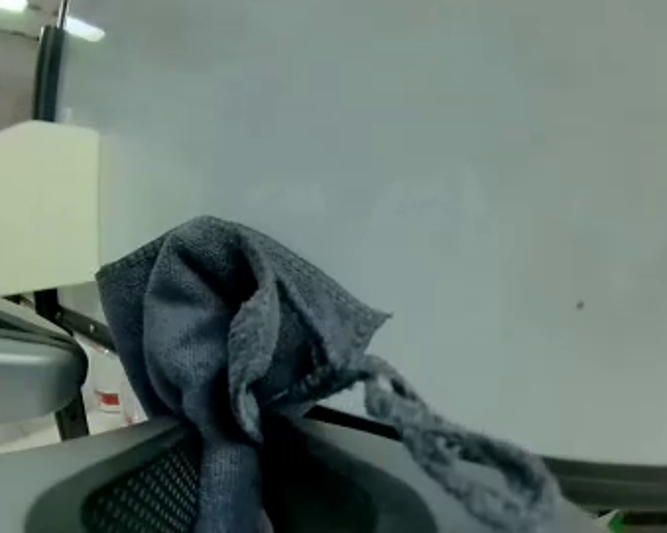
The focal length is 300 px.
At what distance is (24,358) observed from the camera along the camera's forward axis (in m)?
0.058

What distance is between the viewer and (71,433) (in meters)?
0.232

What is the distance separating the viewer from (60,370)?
0.070m

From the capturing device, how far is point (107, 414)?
0.875 meters

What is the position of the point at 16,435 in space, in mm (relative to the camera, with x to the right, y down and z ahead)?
(-1250, 730, 665)

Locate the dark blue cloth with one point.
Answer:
(231, 347)

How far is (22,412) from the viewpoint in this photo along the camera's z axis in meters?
0.056

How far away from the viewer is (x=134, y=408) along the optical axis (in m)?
0.807

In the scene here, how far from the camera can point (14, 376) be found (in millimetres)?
54

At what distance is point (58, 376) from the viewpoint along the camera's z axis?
0.226 ft
